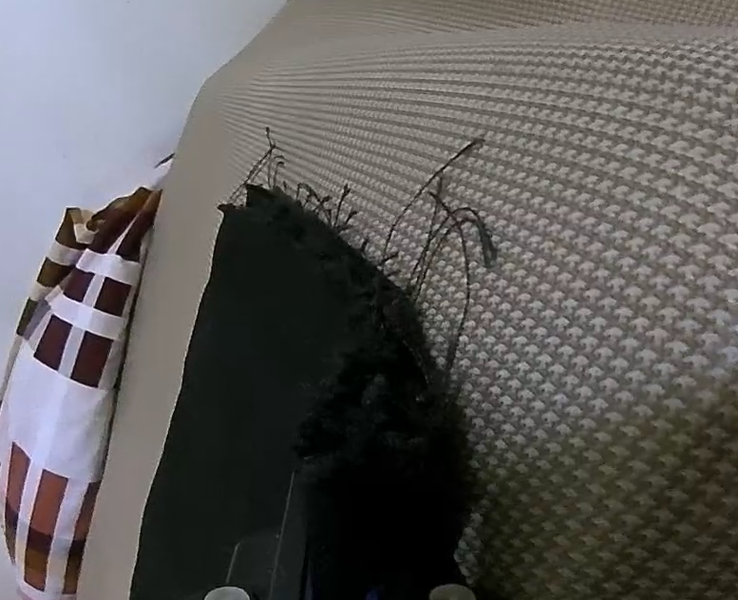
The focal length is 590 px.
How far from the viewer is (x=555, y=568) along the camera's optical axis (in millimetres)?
83

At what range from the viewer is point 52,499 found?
56.2cm

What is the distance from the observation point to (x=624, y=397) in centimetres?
8.1

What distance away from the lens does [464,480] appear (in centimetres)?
10.6

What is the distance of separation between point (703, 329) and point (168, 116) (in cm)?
71.2

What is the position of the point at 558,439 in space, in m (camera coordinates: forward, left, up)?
(0.090, -0.031, -0.022)

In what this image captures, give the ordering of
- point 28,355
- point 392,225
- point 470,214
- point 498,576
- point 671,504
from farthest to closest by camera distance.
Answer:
point 28,355, point 392,225, point 470,214, point 498,576, point 671,504

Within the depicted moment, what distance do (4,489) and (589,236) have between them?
2.506ft

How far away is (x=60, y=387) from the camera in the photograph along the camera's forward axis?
22.25 inches

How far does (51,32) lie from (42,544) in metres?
0.615

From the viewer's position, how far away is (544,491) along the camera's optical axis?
8.9 centimetres

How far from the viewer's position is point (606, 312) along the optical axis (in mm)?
89

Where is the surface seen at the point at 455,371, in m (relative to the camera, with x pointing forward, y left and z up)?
(0.116, -0.017, -0.014)

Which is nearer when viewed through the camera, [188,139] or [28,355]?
[188,139]

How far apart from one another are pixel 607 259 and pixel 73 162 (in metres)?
0.710

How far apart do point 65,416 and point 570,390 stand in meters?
0.603

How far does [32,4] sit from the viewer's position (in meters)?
0.563

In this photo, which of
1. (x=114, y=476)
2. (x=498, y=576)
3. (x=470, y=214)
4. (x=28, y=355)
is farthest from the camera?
(x=28, y=355)

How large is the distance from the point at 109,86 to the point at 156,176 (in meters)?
0.148

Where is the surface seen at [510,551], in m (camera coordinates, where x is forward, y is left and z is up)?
(0.091, -0.024, -0.042)

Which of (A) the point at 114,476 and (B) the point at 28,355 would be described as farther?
(B) the point at 28,355

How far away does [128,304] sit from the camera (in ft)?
1.926

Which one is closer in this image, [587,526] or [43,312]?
[587,526]
